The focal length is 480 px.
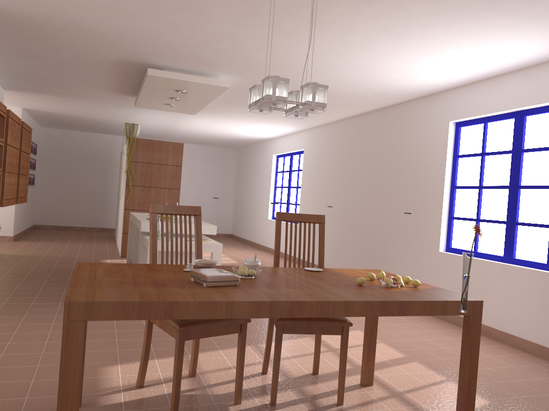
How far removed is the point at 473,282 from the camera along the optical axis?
186 inches

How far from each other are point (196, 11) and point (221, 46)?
30.8 inches

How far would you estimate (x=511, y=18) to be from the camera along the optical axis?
3.26 metres

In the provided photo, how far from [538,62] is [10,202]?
20.6 feet

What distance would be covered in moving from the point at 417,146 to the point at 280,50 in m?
2.27

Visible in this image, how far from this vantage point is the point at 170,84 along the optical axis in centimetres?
541

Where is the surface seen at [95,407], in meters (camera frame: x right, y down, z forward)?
(-0.92, 1.04, 2.44)

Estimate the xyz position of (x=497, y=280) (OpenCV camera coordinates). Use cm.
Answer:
(208, 70, 444)

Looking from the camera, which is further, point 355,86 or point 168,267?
point 355,86

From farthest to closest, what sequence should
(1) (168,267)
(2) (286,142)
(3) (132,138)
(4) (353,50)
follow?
(2) (286,142)
(3) (132,138)
(4) (353,50)
(1) (168,267)

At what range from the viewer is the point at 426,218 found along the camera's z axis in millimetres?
5456

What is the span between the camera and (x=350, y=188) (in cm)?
716

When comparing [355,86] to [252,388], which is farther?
[355,86]

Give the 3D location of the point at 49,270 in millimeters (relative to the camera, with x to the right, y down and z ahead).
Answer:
(-2936, 848, 6193)

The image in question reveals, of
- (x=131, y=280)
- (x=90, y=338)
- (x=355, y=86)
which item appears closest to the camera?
(x=131, y=280)

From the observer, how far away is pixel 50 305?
14.5 feet

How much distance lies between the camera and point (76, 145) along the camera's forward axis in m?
11.9

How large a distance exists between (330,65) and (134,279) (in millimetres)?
3301

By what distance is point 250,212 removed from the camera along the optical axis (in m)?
11.8

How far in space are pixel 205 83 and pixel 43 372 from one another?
11.2 ft

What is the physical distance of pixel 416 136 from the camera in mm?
5739

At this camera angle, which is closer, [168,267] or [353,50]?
[168,267]

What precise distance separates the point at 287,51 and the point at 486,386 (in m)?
3.14
